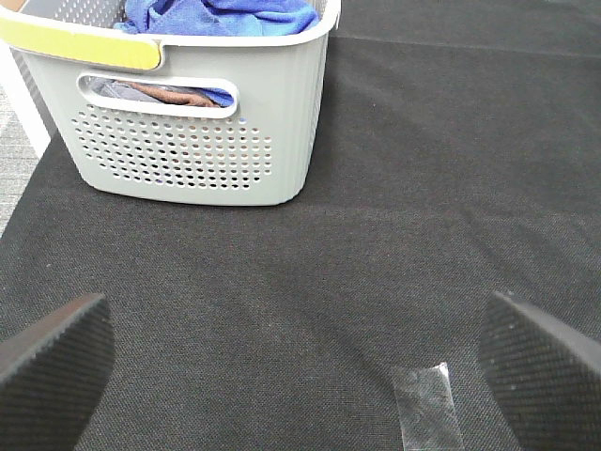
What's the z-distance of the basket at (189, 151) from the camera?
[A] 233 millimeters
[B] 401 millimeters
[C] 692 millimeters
B
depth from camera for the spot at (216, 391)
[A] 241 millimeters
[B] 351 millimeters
B
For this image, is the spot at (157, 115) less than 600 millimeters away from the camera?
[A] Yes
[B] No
A
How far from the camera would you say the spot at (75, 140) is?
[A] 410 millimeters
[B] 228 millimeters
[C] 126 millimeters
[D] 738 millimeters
A
